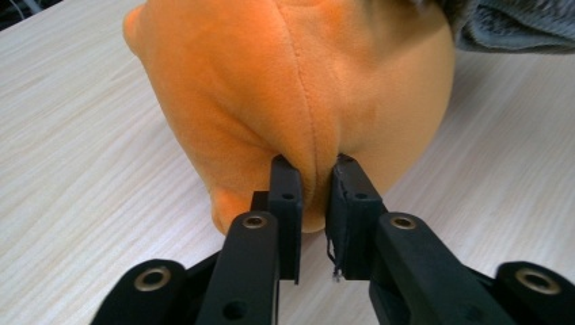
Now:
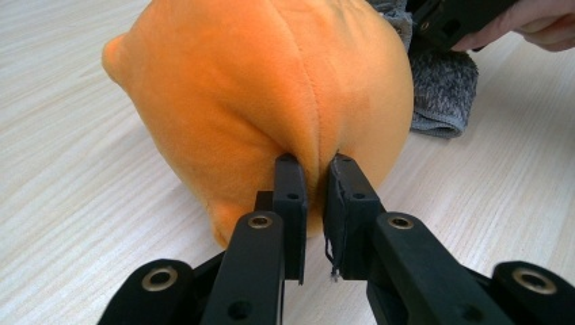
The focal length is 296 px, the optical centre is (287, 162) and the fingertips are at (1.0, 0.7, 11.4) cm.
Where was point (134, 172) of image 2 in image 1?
[166, 170]
